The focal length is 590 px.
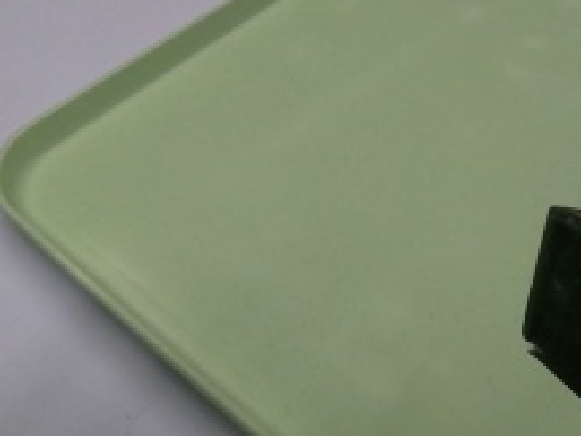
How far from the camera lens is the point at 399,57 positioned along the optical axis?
27.9 cm

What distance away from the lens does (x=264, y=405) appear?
166mm

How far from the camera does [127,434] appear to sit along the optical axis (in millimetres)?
159

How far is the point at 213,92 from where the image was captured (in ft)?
0.839

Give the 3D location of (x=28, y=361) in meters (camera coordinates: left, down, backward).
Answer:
(0.081, 0.045, -0.170)

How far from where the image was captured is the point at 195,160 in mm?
228

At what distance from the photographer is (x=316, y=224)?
0.211 meters

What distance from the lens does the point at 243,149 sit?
23.4 cm

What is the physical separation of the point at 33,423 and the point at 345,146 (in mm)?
152

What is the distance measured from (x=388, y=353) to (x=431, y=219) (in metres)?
0.058

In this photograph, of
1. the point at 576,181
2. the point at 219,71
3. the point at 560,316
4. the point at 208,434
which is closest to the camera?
the point at 560,316

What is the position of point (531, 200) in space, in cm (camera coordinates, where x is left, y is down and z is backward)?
(-8.5, -0.6, -22.5)

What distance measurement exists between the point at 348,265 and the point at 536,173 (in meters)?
0.086

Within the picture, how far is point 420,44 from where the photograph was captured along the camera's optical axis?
0.287 metres

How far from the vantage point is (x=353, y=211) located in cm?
21.6

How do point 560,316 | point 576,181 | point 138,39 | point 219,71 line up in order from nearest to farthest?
point 560,316 → point 576,181 → point 219,71 → point 138,39

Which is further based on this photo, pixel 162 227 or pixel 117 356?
pixel 162 227

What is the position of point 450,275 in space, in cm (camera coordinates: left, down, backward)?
(-5.1, 1.9, -20.0)

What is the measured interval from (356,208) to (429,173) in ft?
0.113

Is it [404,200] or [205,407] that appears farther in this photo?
[404,200]

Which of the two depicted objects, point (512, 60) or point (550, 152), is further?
point (512, 60)

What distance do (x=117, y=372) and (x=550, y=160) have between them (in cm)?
17.9

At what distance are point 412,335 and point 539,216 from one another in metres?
0.071
